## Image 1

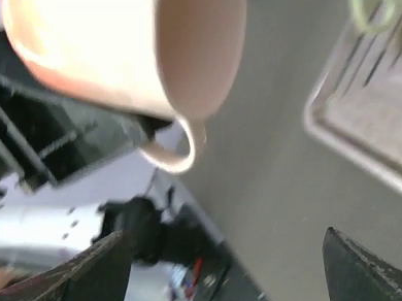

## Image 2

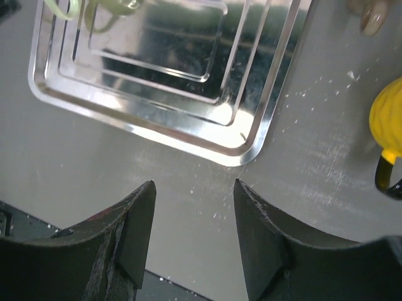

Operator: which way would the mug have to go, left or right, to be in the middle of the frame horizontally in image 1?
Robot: right
